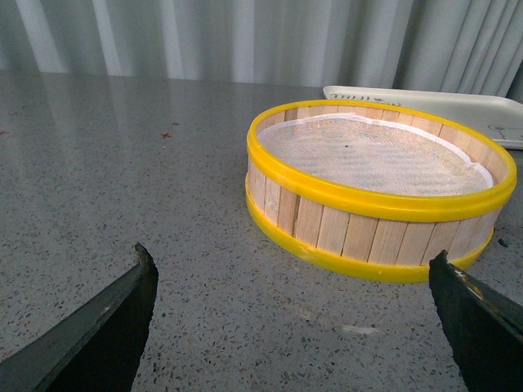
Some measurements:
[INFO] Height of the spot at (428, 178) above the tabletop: 1.1 inches
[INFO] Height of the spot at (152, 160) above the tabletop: 0.0 inches
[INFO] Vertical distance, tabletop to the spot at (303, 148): 1.2 inches
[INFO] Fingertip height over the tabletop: 3.5 inches
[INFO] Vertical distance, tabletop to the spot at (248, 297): 0.0 inches
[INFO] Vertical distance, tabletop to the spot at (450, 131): 2.2 inches
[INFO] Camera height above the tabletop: 6.2 inches
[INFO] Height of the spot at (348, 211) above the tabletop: 2.0 inches
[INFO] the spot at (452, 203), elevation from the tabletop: 2.4 inches
